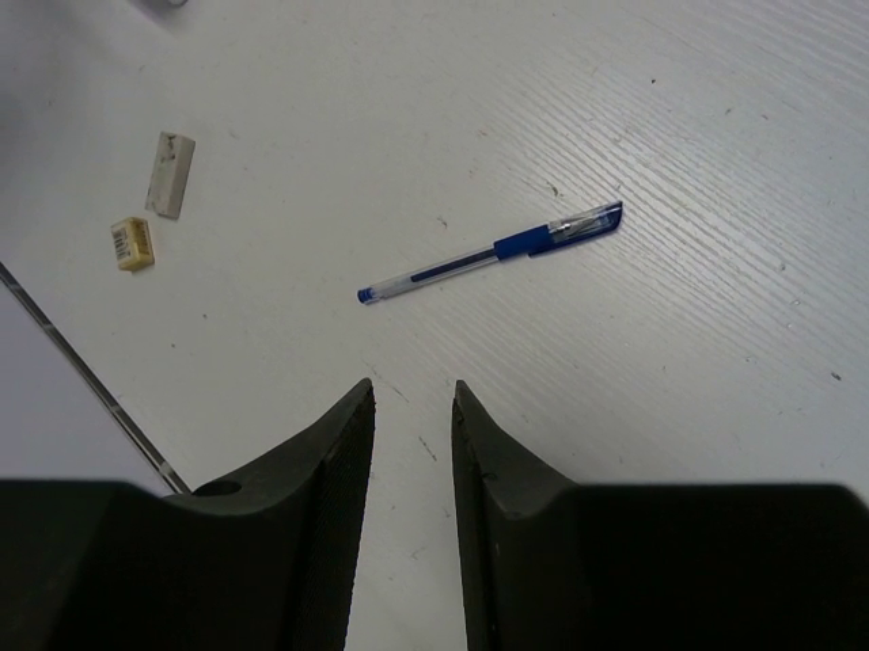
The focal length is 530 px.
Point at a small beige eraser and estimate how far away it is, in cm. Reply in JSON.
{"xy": [173, 159], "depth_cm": 35.2}
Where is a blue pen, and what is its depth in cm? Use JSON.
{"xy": [602, 220], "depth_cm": 25.9}
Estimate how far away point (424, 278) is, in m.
0.295
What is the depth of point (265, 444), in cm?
33.7
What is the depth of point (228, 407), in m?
0.348
